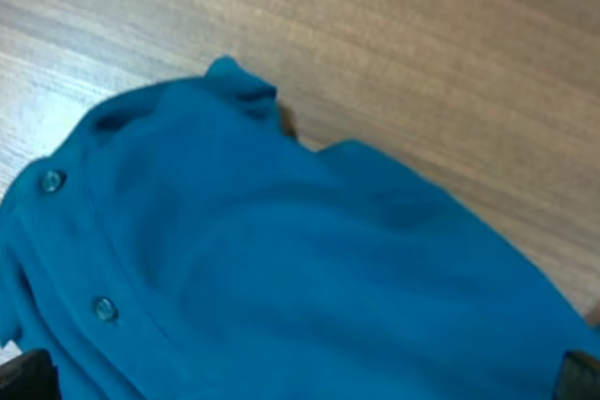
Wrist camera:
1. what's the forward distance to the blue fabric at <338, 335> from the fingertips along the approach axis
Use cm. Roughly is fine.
13 cm
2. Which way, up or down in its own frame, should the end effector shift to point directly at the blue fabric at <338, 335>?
down
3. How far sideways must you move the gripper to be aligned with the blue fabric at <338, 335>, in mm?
right by 15 mm
